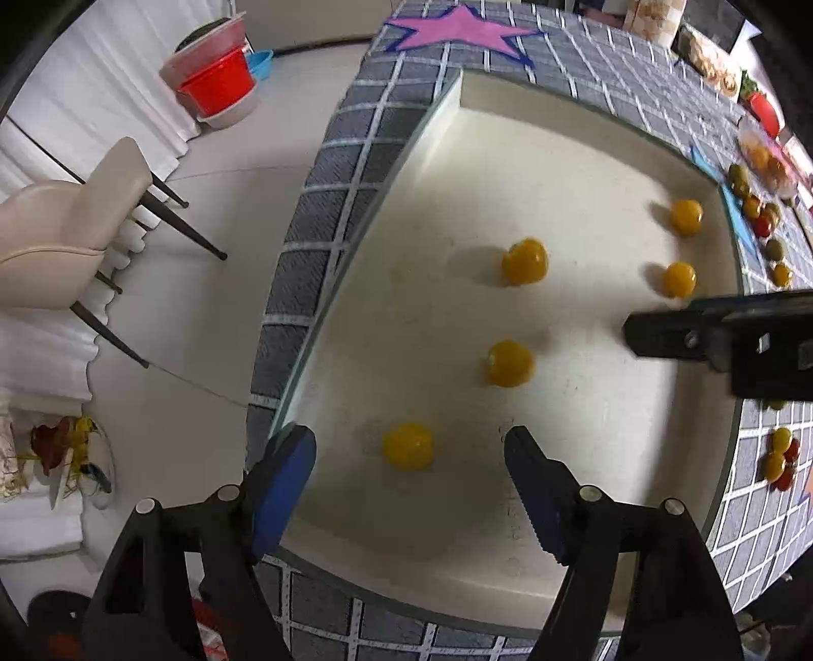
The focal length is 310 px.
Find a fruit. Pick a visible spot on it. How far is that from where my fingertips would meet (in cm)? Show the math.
Where the fingertips would meet: pixel (408, 428), depth: about 13.1 cm
Fruit: pixel (512, 361), depth: about 12.0 cm
Ahead = object depth - fingertip depth = 12.0 - 13.1 = -1.1 cm
Right of the fingertips: about 4.1 cm
Down from the fingertips: about -2.9 cm
Distance = sqrt(ahead^2 + right^2 + down^2) = sqrt((-1.1)^2 + 4.1^2 + (-2.9)^2) = 5.1 cm
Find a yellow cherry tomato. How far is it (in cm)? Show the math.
Position in the image: (407, 446)
Edge pixels: (382, 446), (433, 446)
Span in the image = 433 - 382 = 51 px
Real span: about 2.0 cm
Depth = focal length * real span / span in the image = 310 * 2.0 / 51 = 12.2 cm
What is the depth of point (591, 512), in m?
0.062
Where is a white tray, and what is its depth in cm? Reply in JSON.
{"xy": [503, 163], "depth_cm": 16.4}
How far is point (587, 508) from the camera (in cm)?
6.3
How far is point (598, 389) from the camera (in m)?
0.131
